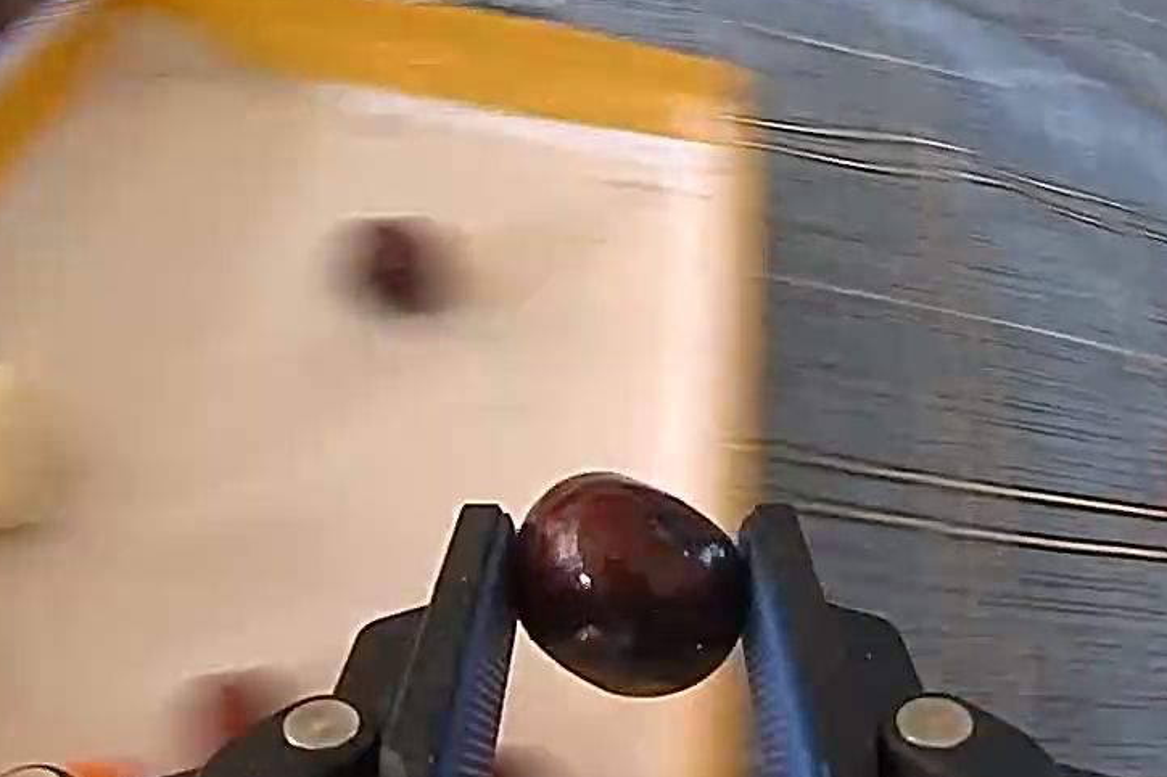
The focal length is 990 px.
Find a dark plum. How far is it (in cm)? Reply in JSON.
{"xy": [630, 586], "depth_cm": 10.4}
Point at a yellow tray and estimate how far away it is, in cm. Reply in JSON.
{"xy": [409, 31], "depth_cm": 32.2}
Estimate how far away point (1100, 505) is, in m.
0.259
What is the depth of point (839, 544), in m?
0.239
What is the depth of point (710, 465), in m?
0.229
